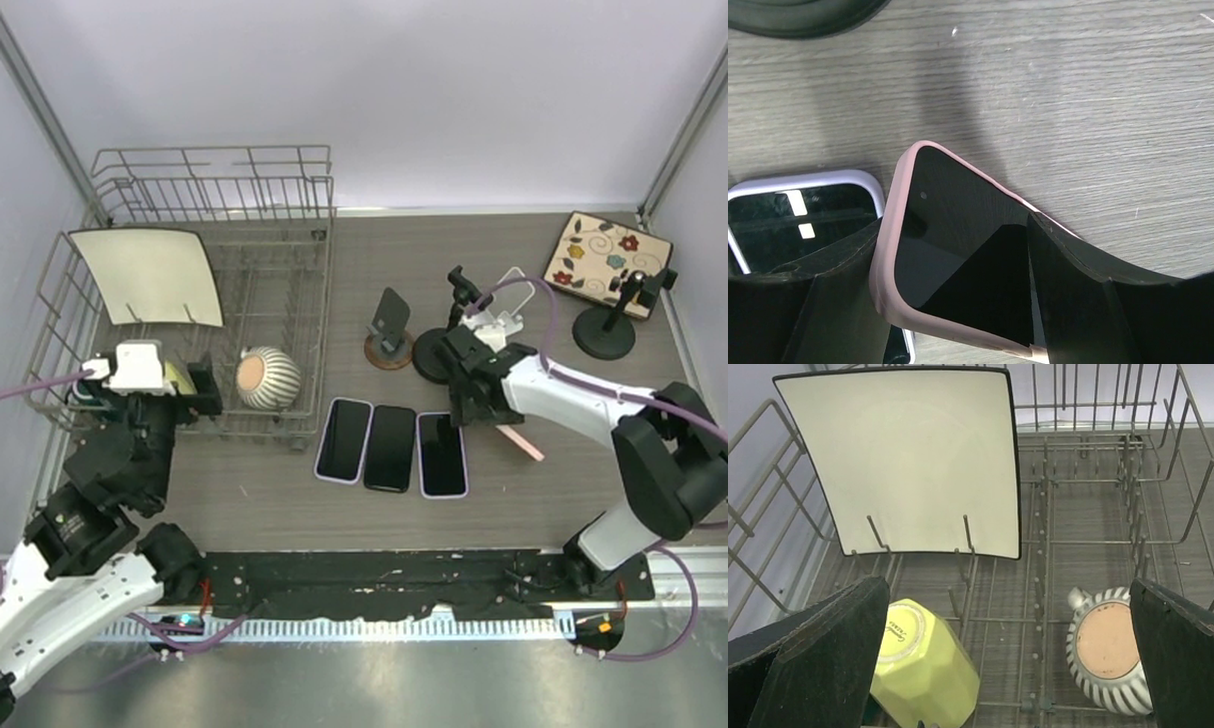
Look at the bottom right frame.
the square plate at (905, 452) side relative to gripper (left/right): left
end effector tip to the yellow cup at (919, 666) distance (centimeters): 17.8
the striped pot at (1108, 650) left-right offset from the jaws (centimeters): right by 7.2
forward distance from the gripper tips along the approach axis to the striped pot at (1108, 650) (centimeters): 5.3
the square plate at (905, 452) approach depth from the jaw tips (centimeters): 24.3
